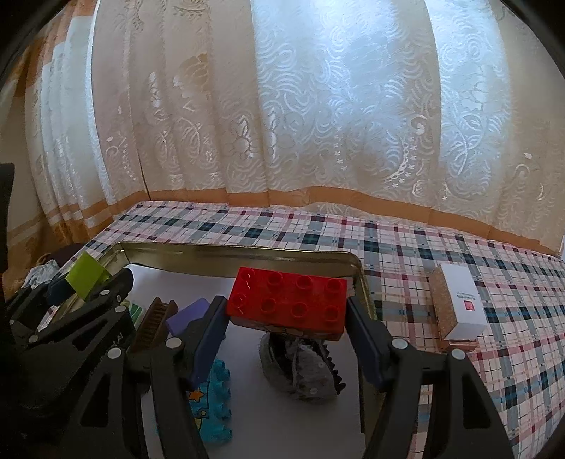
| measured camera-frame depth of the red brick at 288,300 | 10.7 cm |
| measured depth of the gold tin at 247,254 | 20.8 cm |
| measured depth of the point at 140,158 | 37.9 cm |
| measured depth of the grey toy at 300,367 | 11.9 cm |
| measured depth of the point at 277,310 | 10.4 cm |
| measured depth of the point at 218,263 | 21.7 cm |
